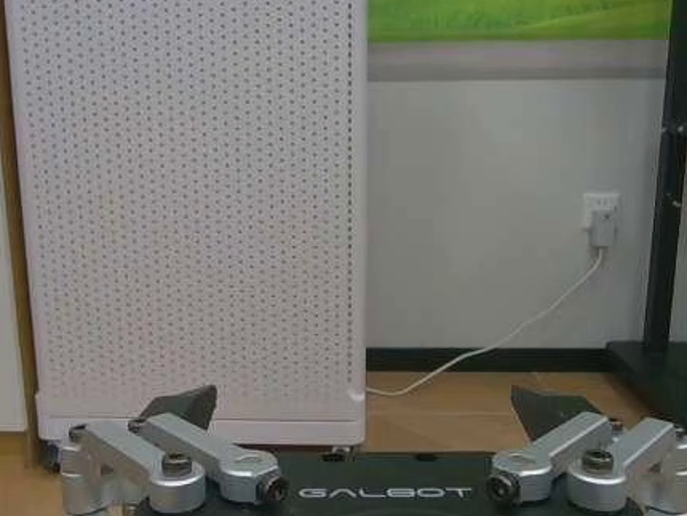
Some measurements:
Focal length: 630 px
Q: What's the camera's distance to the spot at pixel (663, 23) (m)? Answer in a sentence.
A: The spot at pixel (663, 23) has a depth from the camera of 1.39m.
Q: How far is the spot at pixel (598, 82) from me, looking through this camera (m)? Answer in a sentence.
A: Looking through the camera, the spot at pixel (598, 82) is about 1.41m away.
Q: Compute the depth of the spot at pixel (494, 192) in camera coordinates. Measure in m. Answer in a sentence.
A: The distance between the lens and the spot at pixel (494, 192) is 1.47m.
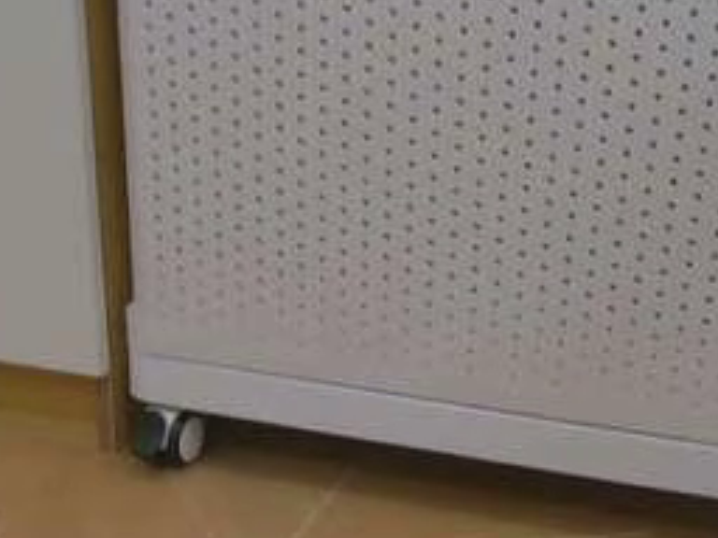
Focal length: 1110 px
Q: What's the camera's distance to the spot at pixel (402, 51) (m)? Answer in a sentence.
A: The spot at pixel (402, 51) has a depth from the camera of 0.78m.
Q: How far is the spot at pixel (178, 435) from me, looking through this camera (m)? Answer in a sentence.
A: Looking through the camera, the spot at pixel (178, 435) is about 0.94m away.
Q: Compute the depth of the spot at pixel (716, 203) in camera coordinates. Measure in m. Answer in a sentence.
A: The distance between the lens and the spot at pixel (716, 203) is 0.73m.
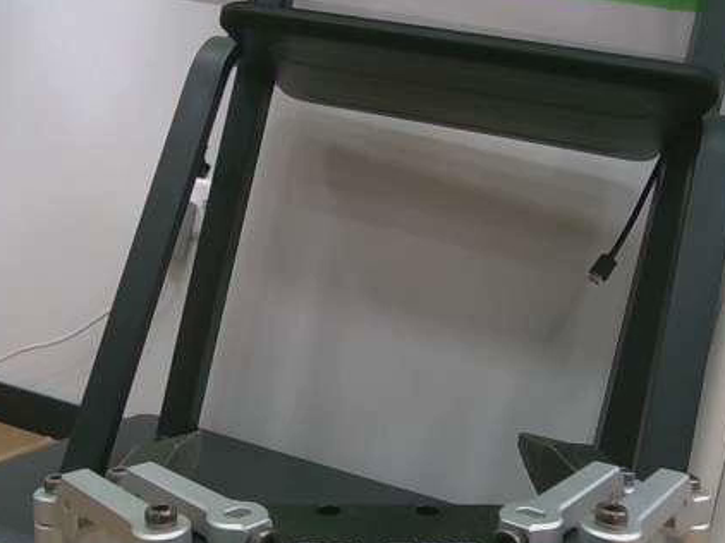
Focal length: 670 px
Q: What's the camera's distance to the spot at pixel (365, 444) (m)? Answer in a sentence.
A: The spot at pixel (365, 444) has a depth from the camera of 0.94m.
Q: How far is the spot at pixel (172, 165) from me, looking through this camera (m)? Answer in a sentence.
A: Looking through the camera, the spot at pixel (172, 165) is about 0.70m away.
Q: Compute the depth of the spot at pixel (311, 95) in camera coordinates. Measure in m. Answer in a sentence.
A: The distance between the lens and the spot at pixel (311, 95) is 0.89m.
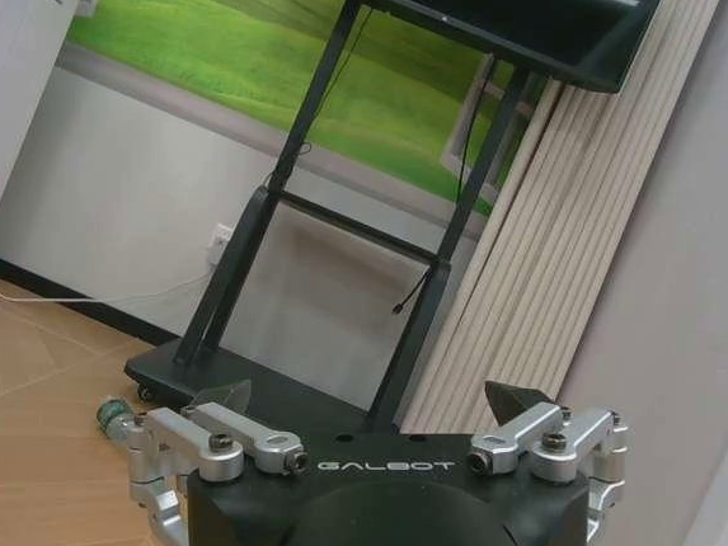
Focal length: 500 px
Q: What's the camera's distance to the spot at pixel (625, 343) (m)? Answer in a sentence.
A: The spot at pixel (625, 343) has a depth from the camera of 1.26m.
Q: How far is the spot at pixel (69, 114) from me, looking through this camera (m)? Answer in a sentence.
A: Looking through the camera, the spot at pixel (69, 114) is about 1.52m away.
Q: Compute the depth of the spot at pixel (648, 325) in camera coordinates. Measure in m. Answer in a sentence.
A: The distance between the lens and the spot at pixel (648, 325) is 1.21m.
